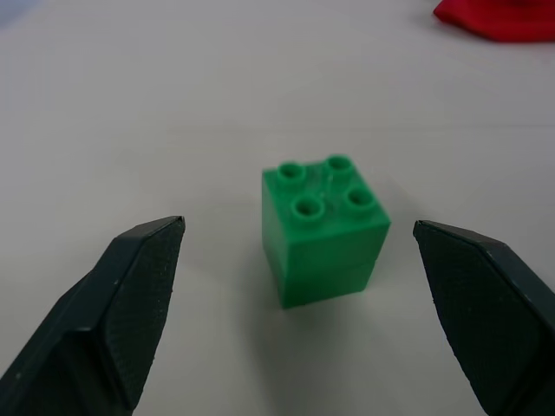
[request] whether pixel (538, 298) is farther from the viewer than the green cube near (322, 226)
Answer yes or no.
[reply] No
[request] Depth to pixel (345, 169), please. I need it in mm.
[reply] 122mm
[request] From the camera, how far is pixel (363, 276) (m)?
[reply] 0.125m
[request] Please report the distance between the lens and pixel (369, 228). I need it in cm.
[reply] 11.0cm
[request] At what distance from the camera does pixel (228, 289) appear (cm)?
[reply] 12.8cm
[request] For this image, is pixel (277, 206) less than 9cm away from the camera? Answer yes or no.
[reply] No
